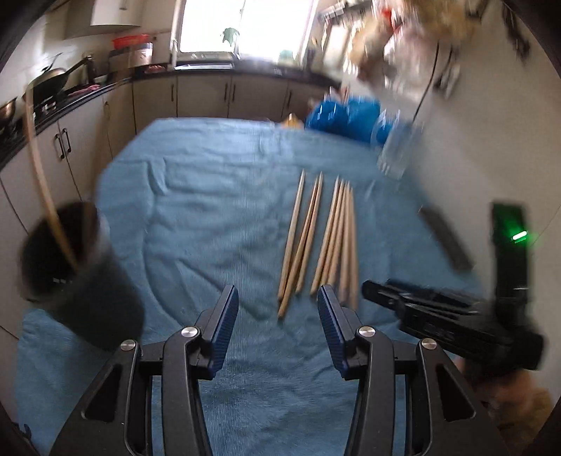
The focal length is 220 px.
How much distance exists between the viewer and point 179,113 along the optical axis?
47.57 inches

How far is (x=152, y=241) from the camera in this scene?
0.212 metres

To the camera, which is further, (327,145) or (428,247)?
(327,145)

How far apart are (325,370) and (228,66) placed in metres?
1.652

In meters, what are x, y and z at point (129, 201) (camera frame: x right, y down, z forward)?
(-0.206, -0.046, 0.243)

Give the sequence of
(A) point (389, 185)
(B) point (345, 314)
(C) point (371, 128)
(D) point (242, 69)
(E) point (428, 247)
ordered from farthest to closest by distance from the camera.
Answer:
(D) point (242, 69), (C) point (371, 128), (A) point (389, 185), (E) point (428, 247), (B) point (345, 314)

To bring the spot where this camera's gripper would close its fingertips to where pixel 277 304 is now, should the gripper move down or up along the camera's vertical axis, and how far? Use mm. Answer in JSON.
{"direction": "down", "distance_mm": 32}

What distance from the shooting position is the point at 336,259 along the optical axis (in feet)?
0.794

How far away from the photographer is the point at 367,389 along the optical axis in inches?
1.82

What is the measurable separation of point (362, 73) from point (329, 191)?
912 millimetres

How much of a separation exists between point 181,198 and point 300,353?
0.237m

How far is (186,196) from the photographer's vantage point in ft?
0.891

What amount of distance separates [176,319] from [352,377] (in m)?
0.157

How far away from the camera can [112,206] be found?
22.9cm

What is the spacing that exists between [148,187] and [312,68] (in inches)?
71.71

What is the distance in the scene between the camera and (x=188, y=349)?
73mm

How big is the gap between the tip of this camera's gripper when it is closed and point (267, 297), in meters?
0.075

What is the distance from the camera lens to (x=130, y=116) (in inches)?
42.70

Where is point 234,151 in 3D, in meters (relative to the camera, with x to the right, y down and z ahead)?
(-0.084, -0.156, 0.379)

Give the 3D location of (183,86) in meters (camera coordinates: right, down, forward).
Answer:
(-0.624, -0.974, 1.066)

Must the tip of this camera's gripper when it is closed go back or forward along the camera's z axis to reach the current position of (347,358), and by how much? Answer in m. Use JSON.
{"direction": "back", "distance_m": 0.065}

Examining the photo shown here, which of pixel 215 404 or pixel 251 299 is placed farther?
pixel 251 299

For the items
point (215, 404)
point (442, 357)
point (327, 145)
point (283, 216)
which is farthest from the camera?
point (327, 145)

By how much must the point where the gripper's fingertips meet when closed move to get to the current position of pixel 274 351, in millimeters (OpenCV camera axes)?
(-4, 65, 34)

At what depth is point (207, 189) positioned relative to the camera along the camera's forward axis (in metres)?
0.290

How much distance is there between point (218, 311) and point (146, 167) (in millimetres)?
316

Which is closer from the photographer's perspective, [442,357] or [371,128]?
[442,357]
